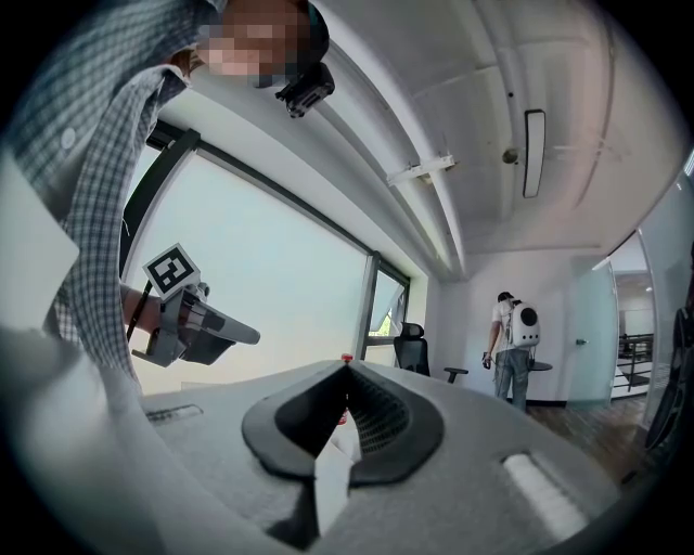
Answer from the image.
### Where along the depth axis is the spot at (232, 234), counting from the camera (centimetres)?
~78.7 cm

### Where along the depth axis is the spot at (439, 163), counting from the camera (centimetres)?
~73.7 cm

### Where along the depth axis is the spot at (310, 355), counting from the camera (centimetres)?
~115.3 cm

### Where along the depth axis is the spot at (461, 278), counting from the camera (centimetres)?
~254.4 cm

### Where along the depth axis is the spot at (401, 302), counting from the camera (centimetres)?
~224.0 cm

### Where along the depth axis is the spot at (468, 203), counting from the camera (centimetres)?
~237.5 cm

